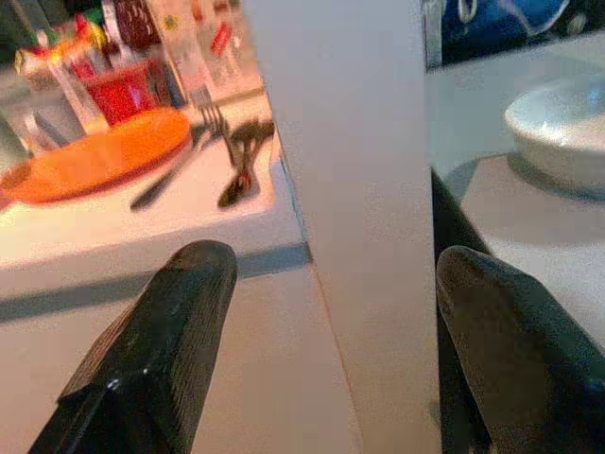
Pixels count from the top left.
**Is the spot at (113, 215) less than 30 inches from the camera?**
Yes.

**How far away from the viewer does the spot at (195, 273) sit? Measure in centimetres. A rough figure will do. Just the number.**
8

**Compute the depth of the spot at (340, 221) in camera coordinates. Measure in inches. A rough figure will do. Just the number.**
11

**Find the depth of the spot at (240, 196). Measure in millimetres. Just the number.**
285

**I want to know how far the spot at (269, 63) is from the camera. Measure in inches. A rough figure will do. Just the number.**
8

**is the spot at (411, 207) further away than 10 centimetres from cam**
Yes.

